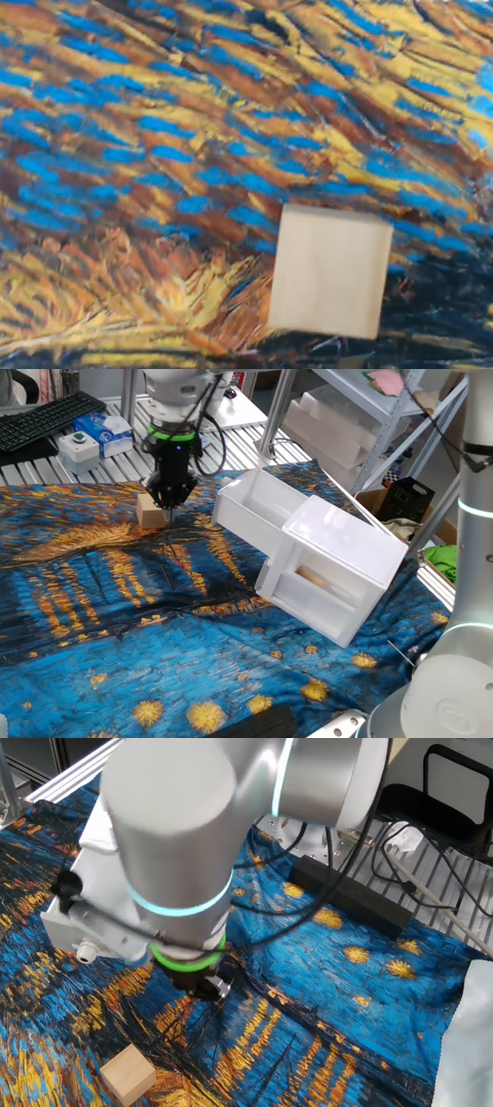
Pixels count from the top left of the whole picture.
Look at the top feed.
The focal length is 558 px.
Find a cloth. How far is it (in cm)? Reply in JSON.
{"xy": [90, 181], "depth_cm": 34.6}
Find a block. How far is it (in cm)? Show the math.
Position in the image: (330, 270)
Endpoints: (322, 333), (338, 210)
Apparent span = √((338 - 322)² + (333 - 210)²) = 124 px
Real span ≈ 6.7 cm
Depth = focal length × real span / apparent span = 558 × 6.7 / 124 = 30.1 cm
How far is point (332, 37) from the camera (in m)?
0.342
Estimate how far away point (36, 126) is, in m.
0.341
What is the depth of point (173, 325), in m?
0.357
